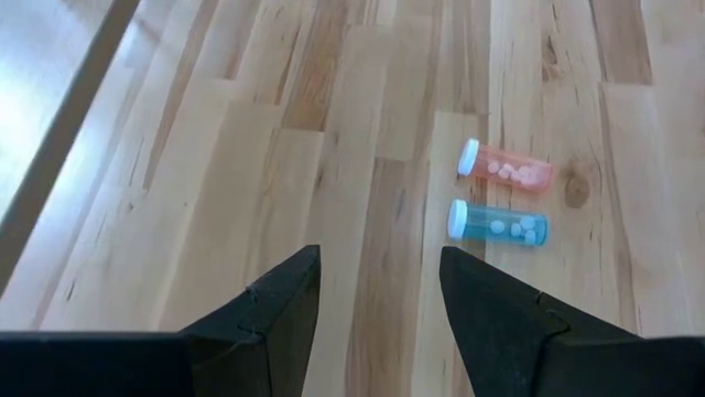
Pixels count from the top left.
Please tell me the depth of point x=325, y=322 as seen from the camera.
24.3 centimetres
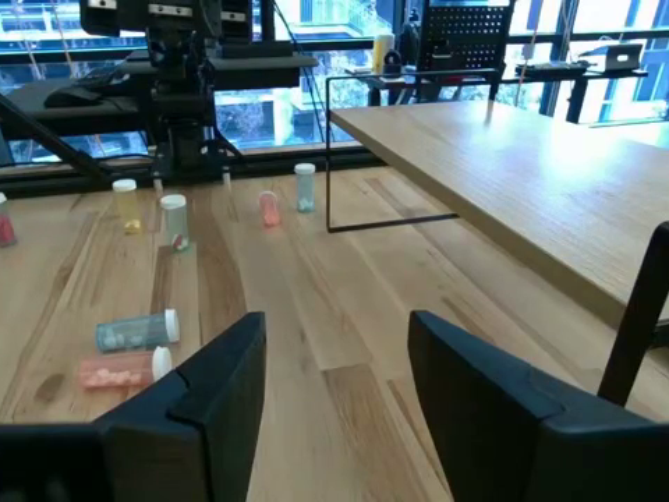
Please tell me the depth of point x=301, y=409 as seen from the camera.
30.9 centimetres
